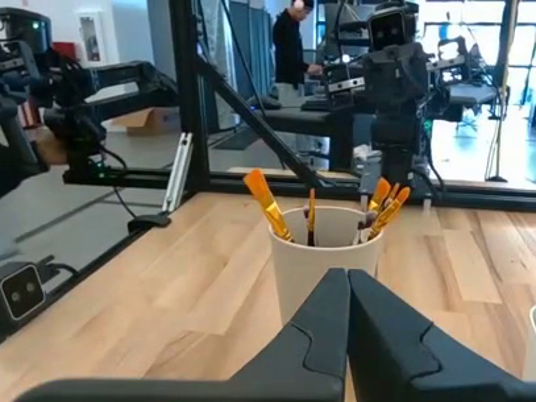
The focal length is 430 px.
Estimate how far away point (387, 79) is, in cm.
52.1
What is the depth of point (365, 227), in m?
0.308
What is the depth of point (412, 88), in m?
0.525
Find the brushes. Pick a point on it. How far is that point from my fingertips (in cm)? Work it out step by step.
Where the fingertips would meet: pixel (352, 312), depth: about 10.9 cm
Brushes: pixel (264, 207), depth: about 28.3 cm
Forward = object depth - fingertip depth = 28.3 - 10.9 = 17.4 cm
Right of the fingertips: about -4.2 cm
Down from the fingertips: about -3.9 cm
Total distance = sqrt(forward^2 + right^2 + down^2) = sqrt(17.4^2 + (-4.2)^2 + (-3.9)^2) = 18.3 cm
